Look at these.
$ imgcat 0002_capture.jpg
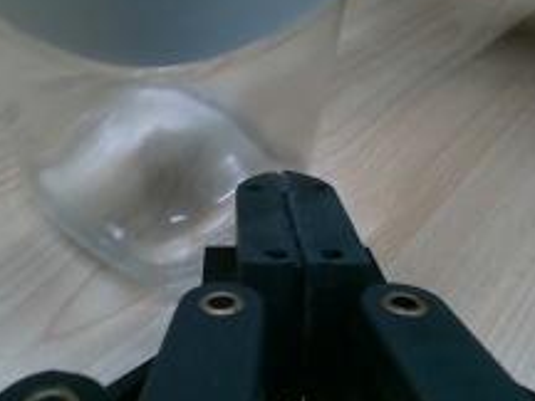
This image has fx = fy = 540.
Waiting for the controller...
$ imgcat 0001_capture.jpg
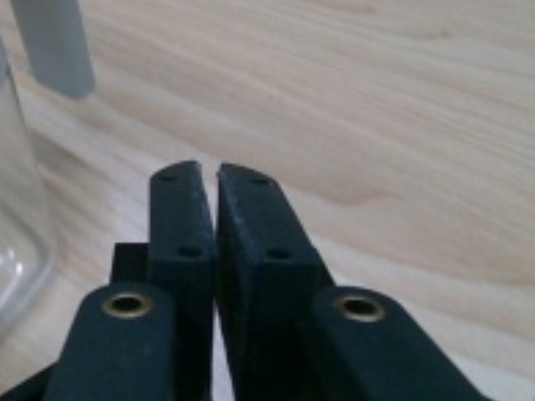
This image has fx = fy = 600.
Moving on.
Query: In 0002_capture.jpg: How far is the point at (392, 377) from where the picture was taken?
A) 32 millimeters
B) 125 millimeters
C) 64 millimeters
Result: C
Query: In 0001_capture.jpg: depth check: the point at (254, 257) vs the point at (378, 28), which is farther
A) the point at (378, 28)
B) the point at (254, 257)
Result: A
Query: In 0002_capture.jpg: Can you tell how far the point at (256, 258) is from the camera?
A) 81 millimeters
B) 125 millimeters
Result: A
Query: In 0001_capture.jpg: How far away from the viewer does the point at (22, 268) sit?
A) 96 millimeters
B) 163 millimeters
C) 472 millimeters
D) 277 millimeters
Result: B
